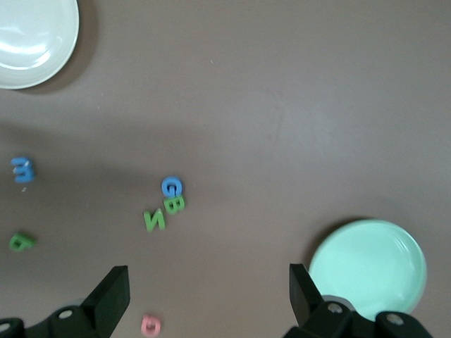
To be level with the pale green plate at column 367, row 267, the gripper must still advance 29.0 cm.
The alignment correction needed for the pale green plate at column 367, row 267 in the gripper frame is 25.8 cm right and 14.6 cm down.
